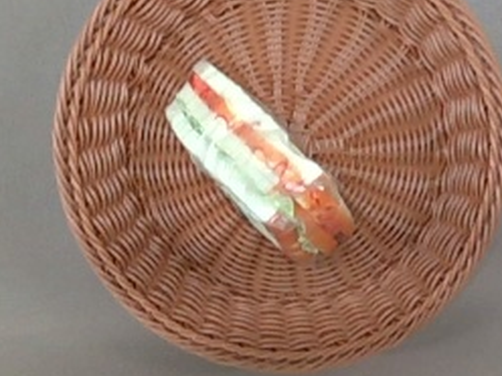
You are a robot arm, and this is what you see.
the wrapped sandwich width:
5 cm
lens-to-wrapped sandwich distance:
45 cm
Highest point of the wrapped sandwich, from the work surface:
13 cm
